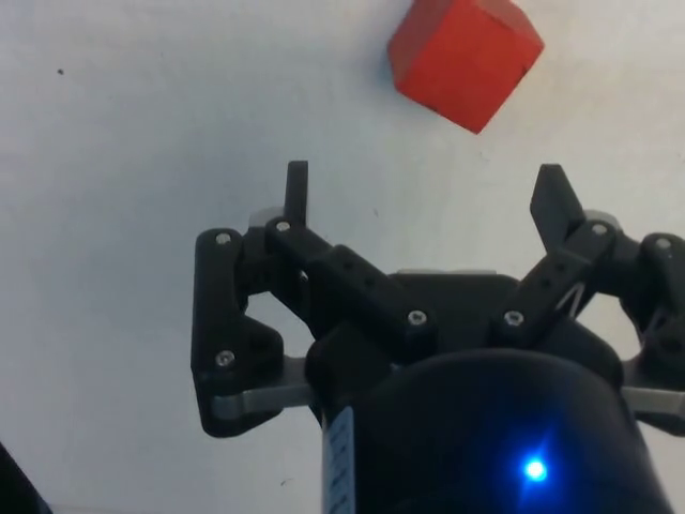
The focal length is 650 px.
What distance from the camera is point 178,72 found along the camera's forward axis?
342 millimetres

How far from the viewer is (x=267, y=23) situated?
326 millimetres

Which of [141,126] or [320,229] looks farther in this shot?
[320,229]

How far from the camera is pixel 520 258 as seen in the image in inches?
16.94

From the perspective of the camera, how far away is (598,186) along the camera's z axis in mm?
395

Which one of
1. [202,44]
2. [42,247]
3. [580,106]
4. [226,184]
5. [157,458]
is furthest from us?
[157,458]

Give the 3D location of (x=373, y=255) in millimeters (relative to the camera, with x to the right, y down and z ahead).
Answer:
(19, -9, 426)

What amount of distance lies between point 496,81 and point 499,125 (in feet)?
0.247

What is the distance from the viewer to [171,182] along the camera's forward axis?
0.386 m

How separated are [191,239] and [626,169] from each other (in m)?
0.269

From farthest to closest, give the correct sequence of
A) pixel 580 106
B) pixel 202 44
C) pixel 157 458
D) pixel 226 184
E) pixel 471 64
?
1. pixel 157 458
2. pixel 226 184
3. pixel 580 106
4. pixel 202 44
5. pixel 471 64

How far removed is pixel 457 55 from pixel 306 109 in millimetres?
100

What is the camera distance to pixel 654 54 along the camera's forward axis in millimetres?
342

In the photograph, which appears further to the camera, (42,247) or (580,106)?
(42,247)

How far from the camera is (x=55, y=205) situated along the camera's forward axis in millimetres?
395

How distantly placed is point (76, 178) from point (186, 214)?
65 millimetres

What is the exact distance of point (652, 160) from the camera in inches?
15.10

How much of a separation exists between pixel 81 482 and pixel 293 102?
1.401 feet

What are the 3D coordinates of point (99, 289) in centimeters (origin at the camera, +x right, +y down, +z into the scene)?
(-16.5, 1.4, 44.1)

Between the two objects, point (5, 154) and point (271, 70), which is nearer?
point (271, 70)

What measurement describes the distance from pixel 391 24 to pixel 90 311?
28.0 centimetres

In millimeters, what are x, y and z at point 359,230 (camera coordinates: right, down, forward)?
(9, -24, 412)

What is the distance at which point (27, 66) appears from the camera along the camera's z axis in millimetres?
338
